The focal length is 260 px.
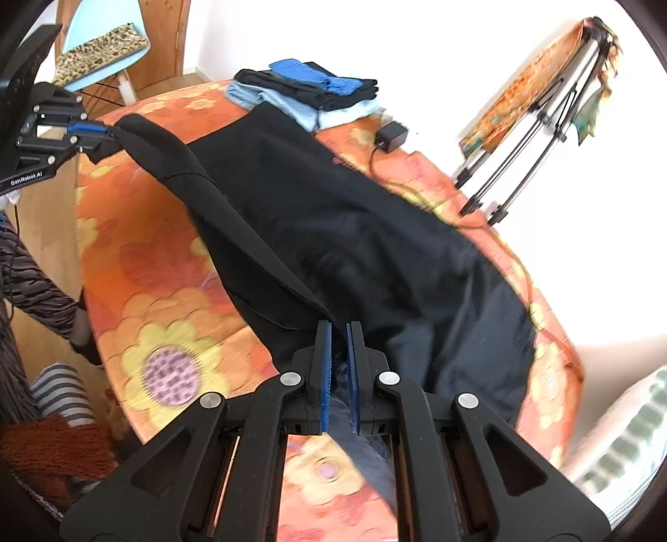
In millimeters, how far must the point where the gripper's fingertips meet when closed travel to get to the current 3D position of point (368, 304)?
124

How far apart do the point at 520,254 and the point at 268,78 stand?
2.061 feet

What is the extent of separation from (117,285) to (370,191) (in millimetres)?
346

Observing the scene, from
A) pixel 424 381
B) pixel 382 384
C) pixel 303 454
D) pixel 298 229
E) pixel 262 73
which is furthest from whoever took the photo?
pixel 262 73

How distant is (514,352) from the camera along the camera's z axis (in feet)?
1.020

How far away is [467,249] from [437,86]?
34.3 cm

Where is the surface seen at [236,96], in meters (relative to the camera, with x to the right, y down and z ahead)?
(-0.204, -0.353, 0.422)

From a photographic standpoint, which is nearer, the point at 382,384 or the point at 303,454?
the point at 382,384

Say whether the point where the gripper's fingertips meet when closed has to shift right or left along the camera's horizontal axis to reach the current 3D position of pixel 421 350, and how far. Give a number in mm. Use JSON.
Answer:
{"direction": "right", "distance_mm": 83}

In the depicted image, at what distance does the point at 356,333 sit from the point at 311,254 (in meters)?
0.180

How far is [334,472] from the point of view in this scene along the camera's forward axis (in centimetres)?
18.0

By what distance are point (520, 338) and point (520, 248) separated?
0.695 feet

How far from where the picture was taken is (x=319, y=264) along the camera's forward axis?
0.269 metres

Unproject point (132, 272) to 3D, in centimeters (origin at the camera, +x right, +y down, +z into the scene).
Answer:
(-21.0, 0.6, 20.8)

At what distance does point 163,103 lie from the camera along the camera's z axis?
15.10 inches

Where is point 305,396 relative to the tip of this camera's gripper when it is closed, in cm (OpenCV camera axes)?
(-1.0, 0.2, -6.0)

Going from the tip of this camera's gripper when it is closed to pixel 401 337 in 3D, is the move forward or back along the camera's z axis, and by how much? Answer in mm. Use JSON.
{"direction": "forward", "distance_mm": 97}

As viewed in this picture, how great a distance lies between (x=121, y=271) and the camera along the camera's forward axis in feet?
0.666

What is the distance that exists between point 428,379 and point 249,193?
30.2cm

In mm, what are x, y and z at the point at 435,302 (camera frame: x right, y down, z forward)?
(122, 44, 295)

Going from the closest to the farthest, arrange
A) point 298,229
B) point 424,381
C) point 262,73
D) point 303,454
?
point 303,454
point 424,381
point 298,229
point 262,73

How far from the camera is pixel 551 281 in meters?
0.404

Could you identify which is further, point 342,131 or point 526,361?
point 342,131

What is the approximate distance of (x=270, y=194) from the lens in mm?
314

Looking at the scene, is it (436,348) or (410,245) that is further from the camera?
(410,245)

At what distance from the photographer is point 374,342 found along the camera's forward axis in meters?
0.232

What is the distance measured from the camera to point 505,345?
0.309 metres
